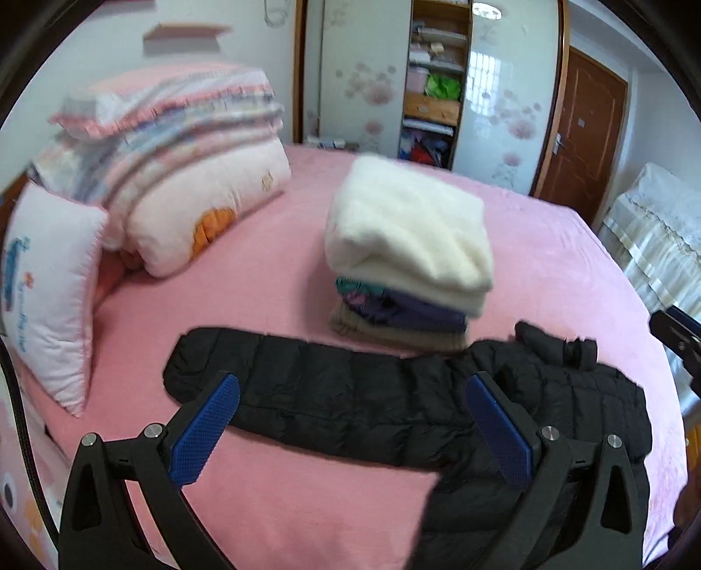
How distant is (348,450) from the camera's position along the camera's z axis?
29.1 centimetres

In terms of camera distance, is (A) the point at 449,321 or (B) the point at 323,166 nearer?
(A) the point at 449,321

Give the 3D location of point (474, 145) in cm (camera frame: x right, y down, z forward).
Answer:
(96.5, -115.6, 167.6)

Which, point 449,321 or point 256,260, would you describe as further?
point 256,260

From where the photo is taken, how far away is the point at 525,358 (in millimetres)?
370

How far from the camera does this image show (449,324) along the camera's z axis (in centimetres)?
41.5

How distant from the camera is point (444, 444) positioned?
0.928ft

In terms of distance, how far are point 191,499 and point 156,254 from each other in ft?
1.555

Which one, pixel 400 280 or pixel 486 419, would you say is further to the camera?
pixel 400 280

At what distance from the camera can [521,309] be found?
20.68 inches

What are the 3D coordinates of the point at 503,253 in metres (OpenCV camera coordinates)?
(0.463, -0.128, 0.708)

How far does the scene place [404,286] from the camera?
1.229 feet

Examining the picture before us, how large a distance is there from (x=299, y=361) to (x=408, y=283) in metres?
0.192

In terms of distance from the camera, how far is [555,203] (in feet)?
7.045

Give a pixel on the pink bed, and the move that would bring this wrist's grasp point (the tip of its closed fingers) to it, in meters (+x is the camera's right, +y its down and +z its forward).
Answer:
(548,246), offset (0.731, -0.217, 0.649)

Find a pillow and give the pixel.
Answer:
[44,298]

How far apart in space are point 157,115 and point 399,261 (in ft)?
1.835

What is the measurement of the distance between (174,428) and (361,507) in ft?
0.953

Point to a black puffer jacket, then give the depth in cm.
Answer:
[351,395], 33.6 cm

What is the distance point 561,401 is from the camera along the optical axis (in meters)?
0.274
